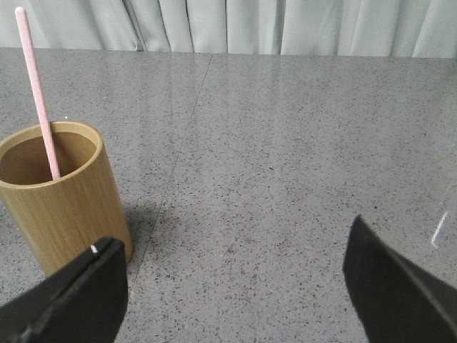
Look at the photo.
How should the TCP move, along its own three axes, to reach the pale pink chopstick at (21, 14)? left by 159 mm, then up by 82 mm, then forward by 192 mm
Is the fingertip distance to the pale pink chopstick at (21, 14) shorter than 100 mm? nope
